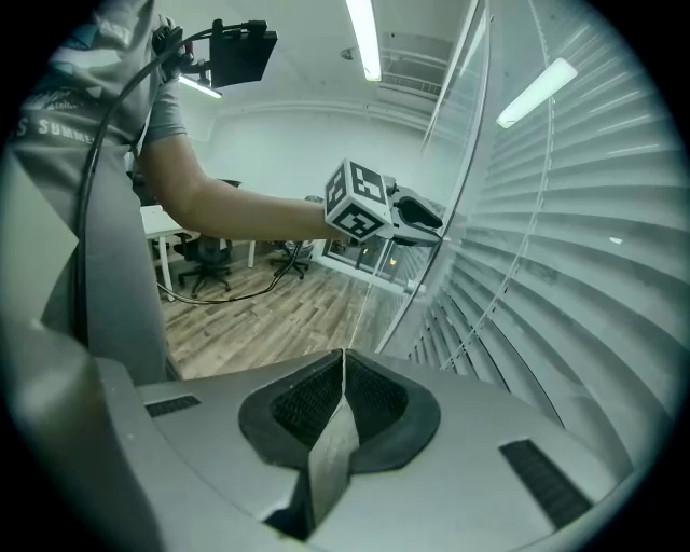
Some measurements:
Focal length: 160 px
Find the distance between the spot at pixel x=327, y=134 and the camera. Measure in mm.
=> about 2540 millimeters
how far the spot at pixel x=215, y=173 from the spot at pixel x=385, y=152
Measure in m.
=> about 4.331 meters
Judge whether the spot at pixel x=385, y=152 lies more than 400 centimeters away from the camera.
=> no
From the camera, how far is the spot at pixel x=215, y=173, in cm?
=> about 330.8 centimeters
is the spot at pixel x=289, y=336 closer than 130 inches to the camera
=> yes
